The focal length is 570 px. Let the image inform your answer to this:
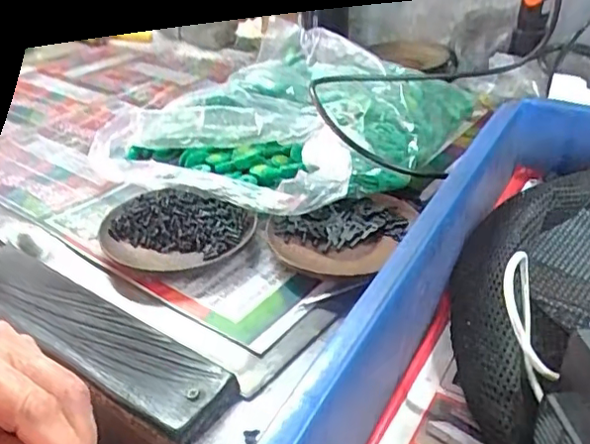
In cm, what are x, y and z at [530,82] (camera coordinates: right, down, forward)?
(26.8, -15.8, 65.4)

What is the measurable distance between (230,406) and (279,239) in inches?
6.19

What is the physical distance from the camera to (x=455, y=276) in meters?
0.40

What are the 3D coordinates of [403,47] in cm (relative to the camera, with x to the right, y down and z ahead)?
(19.3, -31.2, 102.5)

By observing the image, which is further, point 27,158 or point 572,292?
point 27,158

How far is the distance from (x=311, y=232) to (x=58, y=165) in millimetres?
307

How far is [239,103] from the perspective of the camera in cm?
60.6

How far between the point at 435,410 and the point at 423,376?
0.02 meters

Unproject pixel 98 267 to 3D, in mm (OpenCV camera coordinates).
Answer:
(-149, 34, 437)

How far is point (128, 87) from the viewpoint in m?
0.81

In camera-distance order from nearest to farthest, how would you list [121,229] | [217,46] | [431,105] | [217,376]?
[217,376], [121,229], [431,105], [217,46]

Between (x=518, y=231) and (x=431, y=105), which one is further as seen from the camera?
(x=431, y=105)

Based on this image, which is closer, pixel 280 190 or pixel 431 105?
pixel 280 190

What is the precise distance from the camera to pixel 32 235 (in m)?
0.48

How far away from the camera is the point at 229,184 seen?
1.560 ft

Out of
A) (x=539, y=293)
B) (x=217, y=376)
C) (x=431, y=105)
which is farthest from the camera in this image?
(x=431, y=105)

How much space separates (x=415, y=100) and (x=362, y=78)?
8.9cm

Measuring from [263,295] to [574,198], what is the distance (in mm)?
236

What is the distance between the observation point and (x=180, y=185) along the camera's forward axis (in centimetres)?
48.7

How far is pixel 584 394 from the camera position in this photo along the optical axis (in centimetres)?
24.9

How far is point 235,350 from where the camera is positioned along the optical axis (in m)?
0.36

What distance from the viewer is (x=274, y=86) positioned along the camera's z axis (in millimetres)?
649

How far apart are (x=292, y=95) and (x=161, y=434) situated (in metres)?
0.42
